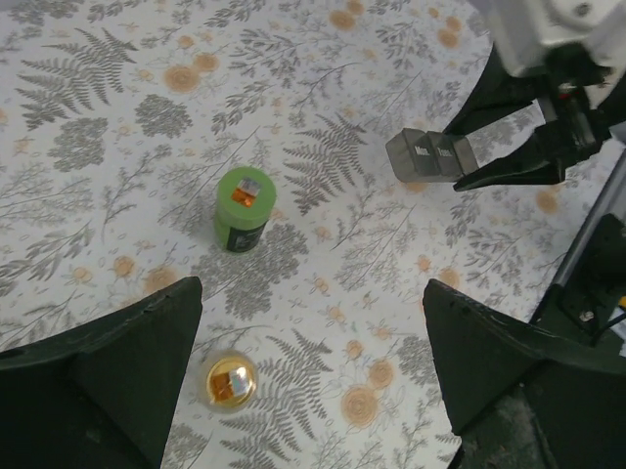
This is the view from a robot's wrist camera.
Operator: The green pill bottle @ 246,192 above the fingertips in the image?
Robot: Yes.
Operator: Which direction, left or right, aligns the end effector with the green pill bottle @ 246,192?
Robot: Confirmed: left.
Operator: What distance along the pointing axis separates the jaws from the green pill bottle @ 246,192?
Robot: Approximately 0.154 m.
